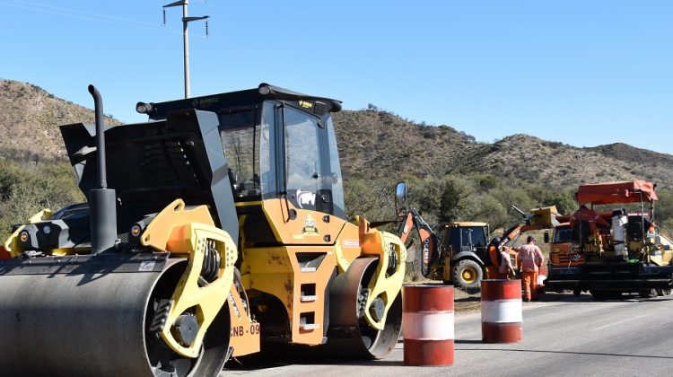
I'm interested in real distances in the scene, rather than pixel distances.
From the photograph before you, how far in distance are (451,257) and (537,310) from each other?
6803 millimetres

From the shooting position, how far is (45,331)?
7.08 m

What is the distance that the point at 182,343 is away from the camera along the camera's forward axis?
739 centimetres

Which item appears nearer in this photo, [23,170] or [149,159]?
[149,159]

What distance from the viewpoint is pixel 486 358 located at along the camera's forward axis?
10.9 meters

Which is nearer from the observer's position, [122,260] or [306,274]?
[122,260]

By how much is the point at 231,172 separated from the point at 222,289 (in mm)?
1959

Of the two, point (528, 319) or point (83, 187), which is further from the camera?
point (528, 319)

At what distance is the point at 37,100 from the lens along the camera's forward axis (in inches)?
2283

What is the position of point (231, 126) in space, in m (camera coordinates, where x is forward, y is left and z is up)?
(9.55, 1.19, 0.71)

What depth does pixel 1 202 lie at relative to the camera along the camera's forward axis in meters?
30.0

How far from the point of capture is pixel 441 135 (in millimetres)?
79188

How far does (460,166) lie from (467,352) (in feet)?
200

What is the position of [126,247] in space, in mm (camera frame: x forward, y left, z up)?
(7469, 1853, -520)

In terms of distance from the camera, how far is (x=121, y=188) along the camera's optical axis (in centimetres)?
935

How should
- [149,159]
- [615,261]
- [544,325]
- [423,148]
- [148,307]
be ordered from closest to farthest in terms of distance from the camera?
[148,307], [149,159], [544,325], [615,261], [423,148]

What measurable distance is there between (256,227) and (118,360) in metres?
2.87

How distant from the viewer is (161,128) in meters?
8.88

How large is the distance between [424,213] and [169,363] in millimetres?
37059

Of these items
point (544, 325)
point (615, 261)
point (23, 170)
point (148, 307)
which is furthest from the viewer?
point (23, 170)

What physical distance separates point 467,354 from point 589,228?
1367 cm

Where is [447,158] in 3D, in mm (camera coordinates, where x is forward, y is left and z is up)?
(73812, -9686, 2627)

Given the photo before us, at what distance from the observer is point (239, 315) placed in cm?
846
